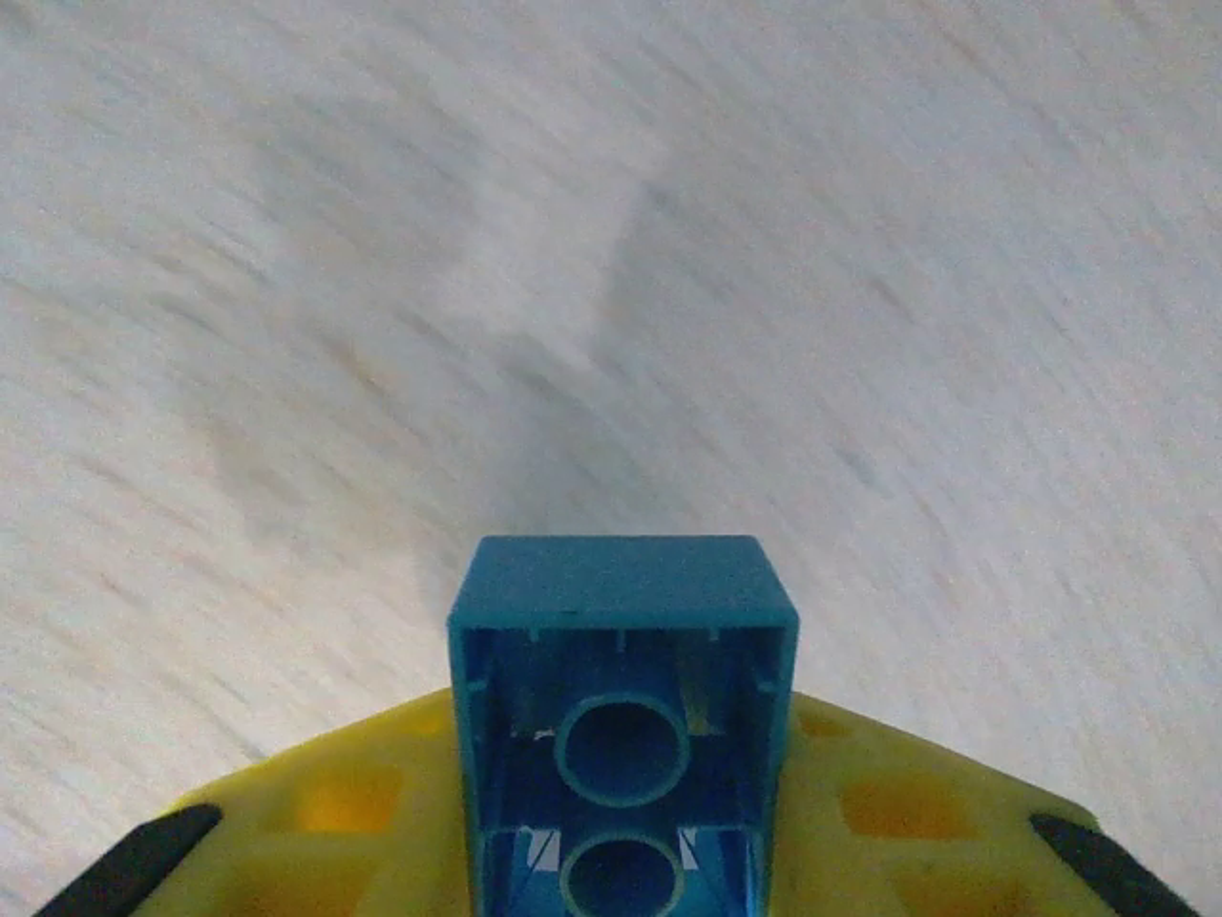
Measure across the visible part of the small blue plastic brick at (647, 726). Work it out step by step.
Real size ~ 3.0 cm
Edge pixels: (459, 726), (785, 726)
Size in the image = 785 - 459 = 326 px
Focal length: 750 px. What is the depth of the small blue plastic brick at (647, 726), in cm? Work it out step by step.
Distance from the camera = focal length * real size / size in the image = 750 * 3.0 / 326 = 6.9 cm
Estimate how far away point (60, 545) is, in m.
0.106
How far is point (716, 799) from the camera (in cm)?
6.4
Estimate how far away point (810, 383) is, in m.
0.133
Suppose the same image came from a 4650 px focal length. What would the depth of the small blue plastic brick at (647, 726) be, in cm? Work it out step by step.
Distance from the camera = focal length * real size / size in the image = 4650 * 3.0 / 326 = 42.8 cm
